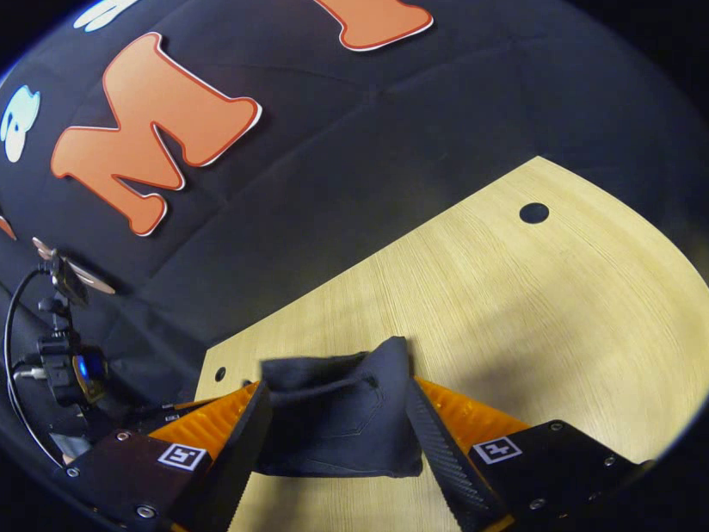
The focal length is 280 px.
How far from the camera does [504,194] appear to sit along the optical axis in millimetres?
444

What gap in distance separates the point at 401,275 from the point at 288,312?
0.303 m

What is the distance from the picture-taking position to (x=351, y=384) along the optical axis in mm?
327

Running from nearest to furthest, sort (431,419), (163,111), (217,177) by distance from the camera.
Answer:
1. (431,419)
2. (163,111)
3. (217,177)

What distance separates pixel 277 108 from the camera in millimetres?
313

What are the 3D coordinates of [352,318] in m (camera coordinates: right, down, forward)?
(-0.003, 0.108, 0.494)

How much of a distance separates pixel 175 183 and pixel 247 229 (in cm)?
16.5

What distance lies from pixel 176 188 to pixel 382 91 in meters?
0.369

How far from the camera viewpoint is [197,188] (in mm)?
382

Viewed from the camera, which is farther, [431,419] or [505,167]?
[505,167]

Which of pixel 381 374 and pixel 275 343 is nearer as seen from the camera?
pixel 381 374

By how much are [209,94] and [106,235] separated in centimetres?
40.1

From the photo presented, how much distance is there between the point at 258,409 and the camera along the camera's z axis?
116 mm

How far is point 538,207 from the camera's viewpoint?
37.6cm

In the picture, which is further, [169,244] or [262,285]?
[262,285]

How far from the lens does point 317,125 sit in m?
0.348

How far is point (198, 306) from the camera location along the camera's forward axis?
24.38 inches

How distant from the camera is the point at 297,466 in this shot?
11.51 inches

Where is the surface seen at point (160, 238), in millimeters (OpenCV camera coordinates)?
(-378, -63, 439)

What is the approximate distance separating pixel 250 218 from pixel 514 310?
1.462 ft

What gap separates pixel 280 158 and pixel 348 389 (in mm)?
387

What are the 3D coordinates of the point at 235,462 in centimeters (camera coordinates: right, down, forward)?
(-4.3, 8.6, 7.2)

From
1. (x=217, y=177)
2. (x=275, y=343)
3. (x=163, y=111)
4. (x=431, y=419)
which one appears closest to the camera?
(x=431, y=419)
